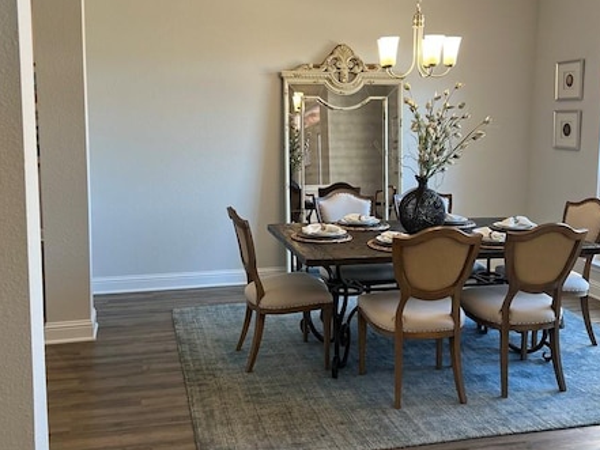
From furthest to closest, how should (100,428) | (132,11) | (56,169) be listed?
(132,11) → (56,169) → (100,428)

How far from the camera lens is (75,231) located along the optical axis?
12.9 feet

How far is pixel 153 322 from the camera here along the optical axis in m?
4.43

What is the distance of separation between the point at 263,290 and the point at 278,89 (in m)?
2.30

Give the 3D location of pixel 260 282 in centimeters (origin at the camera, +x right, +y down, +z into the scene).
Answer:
(-23, 33, 362)

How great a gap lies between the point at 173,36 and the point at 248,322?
2.53 metres

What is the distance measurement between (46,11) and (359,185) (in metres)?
2.97

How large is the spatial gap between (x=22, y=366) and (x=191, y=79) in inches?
150

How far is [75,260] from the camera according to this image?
397 centimetres

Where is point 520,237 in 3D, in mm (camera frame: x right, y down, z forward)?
(1111, 59, 3161)

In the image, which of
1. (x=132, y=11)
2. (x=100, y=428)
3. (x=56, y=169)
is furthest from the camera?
(x=132, y=11)

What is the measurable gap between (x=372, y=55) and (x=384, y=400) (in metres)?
3.23

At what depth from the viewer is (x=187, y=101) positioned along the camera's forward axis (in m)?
5.08

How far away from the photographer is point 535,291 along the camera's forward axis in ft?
10.9

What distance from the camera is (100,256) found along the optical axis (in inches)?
202

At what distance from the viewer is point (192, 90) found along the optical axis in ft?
16.7

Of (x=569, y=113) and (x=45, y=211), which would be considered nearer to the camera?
(x=45, y=211)

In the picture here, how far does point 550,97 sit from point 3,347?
5.34 meters

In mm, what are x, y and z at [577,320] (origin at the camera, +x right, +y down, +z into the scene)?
(2023, 690, 4616)

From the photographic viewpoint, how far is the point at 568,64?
5.41 meters

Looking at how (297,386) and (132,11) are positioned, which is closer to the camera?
(297,386)

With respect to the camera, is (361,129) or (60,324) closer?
(60,324)

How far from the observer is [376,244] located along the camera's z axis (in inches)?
139
